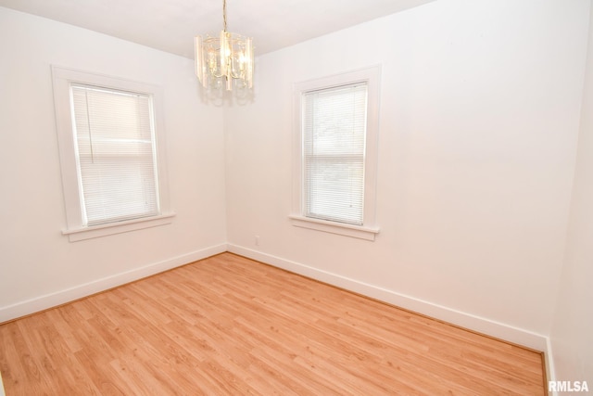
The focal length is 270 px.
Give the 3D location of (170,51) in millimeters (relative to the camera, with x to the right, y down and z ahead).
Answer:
(-1507, -1758, 3207)

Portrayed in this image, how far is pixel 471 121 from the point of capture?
208cm

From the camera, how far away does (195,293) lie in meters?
2.84

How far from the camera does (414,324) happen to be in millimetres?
2307

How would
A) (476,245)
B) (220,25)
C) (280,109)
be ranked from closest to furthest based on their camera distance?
(476,245) < (220,25) < (280,109)

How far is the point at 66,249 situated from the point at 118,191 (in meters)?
0.73

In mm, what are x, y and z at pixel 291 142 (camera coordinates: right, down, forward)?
(-61, -664, 3189)

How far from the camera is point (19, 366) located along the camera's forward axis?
1.82 m

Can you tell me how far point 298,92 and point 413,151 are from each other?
1.46 metres

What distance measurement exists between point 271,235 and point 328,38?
2.39 meters

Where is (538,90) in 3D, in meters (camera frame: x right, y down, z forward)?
(1.65, -0.73, 1.82)

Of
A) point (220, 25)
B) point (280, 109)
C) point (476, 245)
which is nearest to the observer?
point (476, 245)

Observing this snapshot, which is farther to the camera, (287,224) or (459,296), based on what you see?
(287,224)

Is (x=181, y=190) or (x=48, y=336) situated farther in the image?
(x=181, y=190)

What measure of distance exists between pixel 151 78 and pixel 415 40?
2836 mm

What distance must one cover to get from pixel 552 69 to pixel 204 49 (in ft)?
7.65

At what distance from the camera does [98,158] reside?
280cm

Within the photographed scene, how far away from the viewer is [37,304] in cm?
248

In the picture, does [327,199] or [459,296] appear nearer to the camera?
[459,296]

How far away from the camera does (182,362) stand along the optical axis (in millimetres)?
1871

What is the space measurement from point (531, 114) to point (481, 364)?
1.76 meters

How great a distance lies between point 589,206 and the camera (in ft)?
4.25

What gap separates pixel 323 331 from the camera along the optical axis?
7.25 feet
